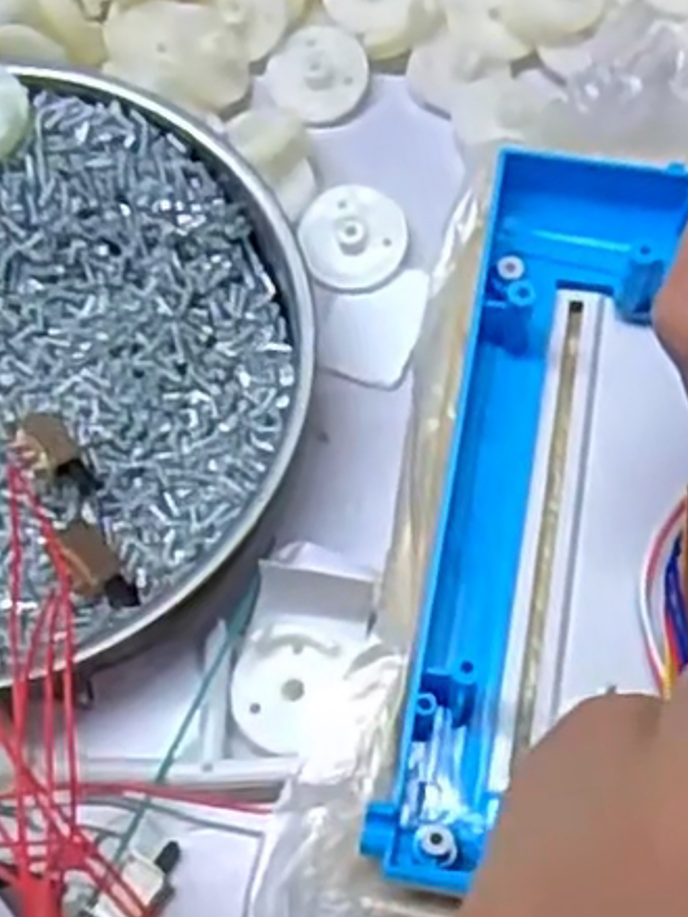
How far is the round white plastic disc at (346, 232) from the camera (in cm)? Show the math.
Edges: (297, 238), (409, 238)
Physical span ≈ 2.4 cm
Apparent span = 409 - 297 = 112 px
Focal length ≈ 1320 px
Distance from the camera = focal length · physical span / apparent span = 1320 · 2.4 / 112 = 28.3 cm
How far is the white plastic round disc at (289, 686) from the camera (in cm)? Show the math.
Edges: (317, 619), (249, 745)
Physical span ≈ 2.6 cm
Apparent span = √((317 - 249)² + (745 - 619)²) = 143 px
Distance from the camera = focal length · physical span / apparent span = 1320 · 2.6 / 143 = 24.0 cm
